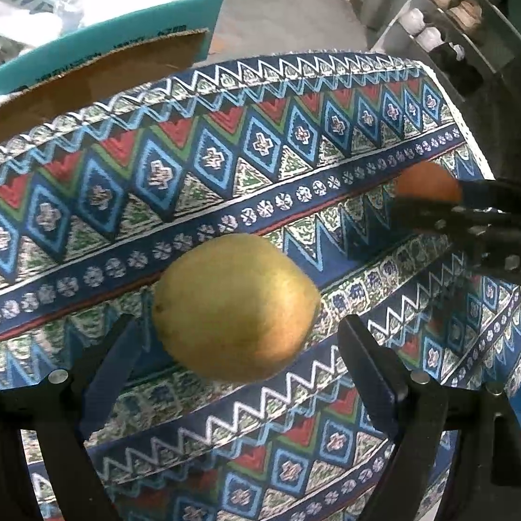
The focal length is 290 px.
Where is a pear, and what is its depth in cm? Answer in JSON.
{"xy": [236, 308], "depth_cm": 10.4}
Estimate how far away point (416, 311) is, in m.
0.191
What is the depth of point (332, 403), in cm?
16.1
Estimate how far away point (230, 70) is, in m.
0.176
